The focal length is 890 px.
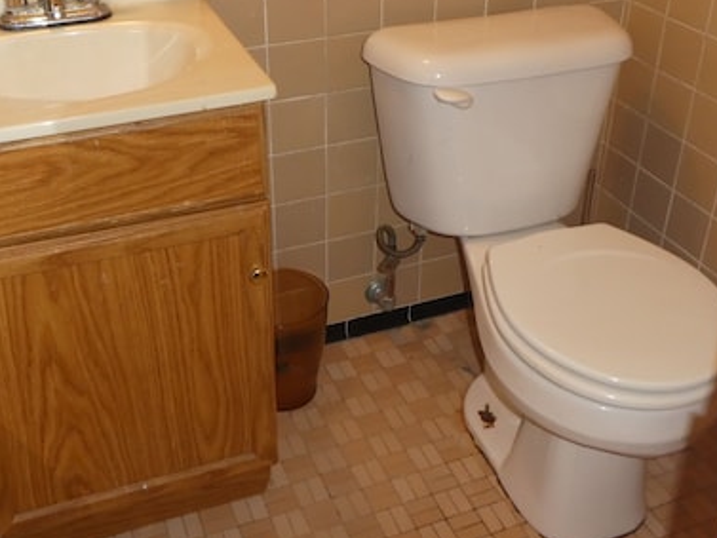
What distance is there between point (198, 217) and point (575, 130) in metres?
0.75

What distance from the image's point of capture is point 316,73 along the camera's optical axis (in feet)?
5.46

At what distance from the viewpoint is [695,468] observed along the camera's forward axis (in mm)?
1765

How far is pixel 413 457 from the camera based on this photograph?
1777 mm

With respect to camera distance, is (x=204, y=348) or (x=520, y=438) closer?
(x=204, y=348)

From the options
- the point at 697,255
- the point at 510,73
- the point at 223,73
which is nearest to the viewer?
the point at 223,73

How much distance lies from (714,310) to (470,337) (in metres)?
0.72

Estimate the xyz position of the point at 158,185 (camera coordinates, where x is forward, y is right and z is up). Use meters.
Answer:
(1.22, -0.28, 0.12)

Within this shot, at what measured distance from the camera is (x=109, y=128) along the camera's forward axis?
45.1 inches

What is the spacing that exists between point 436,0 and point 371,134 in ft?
0.96

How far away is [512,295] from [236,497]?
641 millimetres

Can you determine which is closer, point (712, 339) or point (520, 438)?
point (712, 339)

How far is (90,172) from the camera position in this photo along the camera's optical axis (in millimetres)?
1171

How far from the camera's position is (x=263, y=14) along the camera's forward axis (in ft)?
5.12

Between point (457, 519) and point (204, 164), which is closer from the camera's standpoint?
point (204, 164)

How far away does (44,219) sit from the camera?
1.19 meters

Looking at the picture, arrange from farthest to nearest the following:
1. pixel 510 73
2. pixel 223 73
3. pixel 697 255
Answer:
1. pixel 697 255
2. pixel 510 73
3. pixel 223 73

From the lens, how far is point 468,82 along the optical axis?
4.89ft

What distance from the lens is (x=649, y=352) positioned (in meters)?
1.35

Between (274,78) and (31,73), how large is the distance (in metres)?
0.45

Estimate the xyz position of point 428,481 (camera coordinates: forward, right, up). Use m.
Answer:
(1.73, 0.13, -0.40)

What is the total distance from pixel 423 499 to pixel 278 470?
28 cm

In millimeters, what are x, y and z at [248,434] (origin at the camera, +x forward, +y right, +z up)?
(1561, -192, -285)
